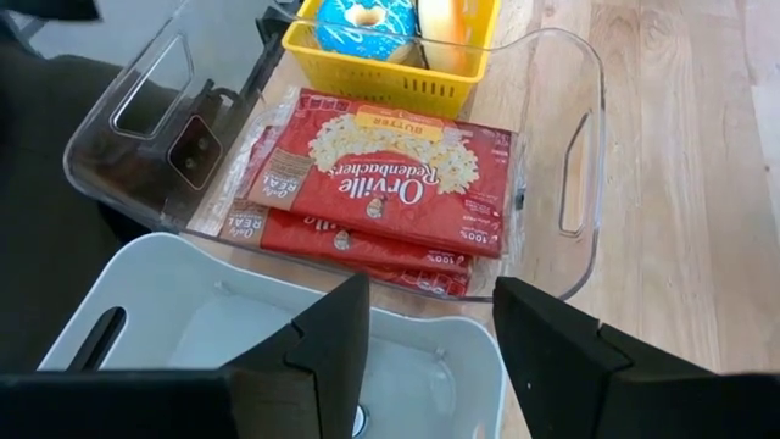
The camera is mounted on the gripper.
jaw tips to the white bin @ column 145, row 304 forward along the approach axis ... 88 millimeters
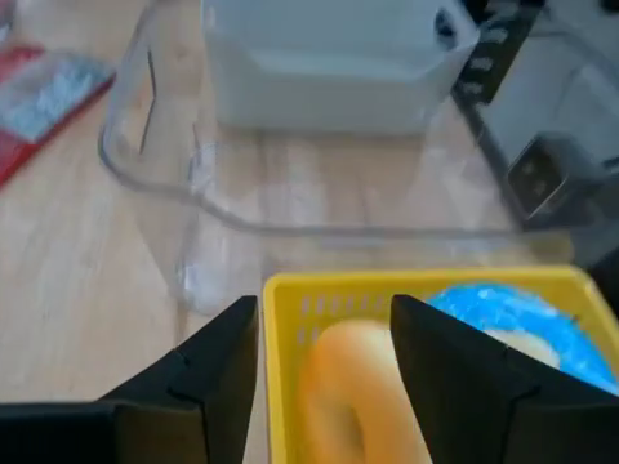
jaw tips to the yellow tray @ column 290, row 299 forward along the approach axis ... 73 millimeters
